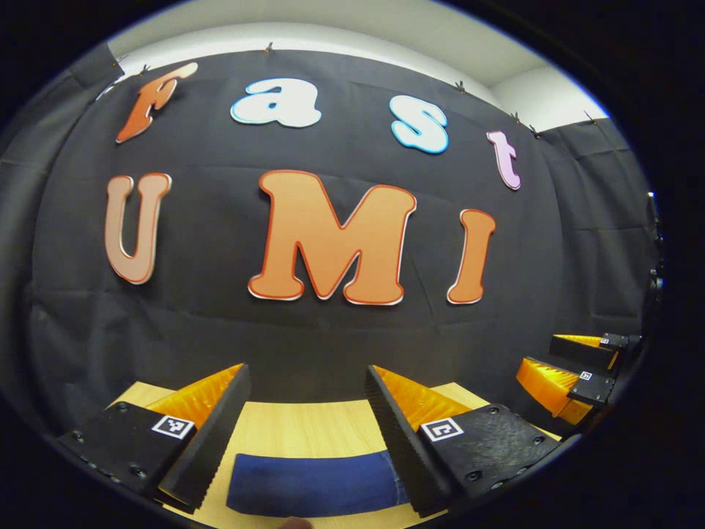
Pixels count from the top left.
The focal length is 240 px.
Is it the case that the spot at pixel (510,286) is closer to the camera than the spot at pixel (186,112)? Return a boolean.
False
Is it the case that the spot at pixel (498,262) is closer to the camera than the spot at pixel (279,261)? Return a boolean.
False
What depth does the camera see the spot at pixel (148,283) at in inches?
Approx. 14.5 inches
Tell me the distance from the viewpoint to the spot at pixel (305,254). Measure in inches.
Approx. 18.4 inches
Estimate how far the spot at pixel (186,112) lies from the spot at pixel (148,283) in the physical scene. Measure in inches.
Approx. 18.7 inches
